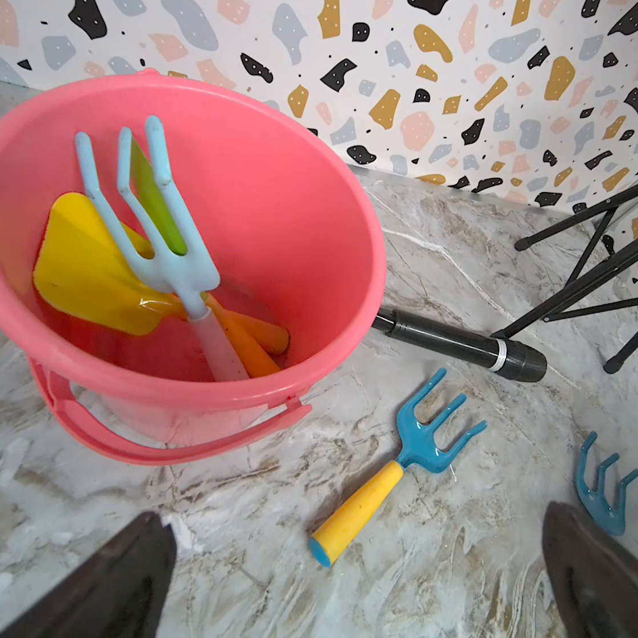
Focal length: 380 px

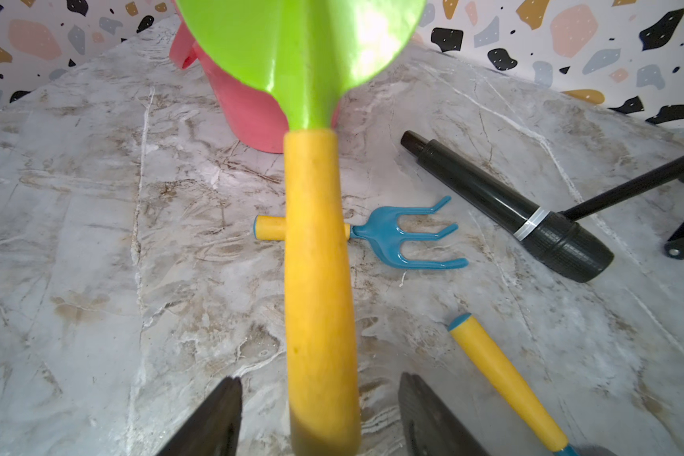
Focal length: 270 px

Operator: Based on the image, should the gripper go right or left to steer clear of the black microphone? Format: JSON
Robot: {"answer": "left"}
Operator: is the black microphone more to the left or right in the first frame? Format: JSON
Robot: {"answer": "right"}
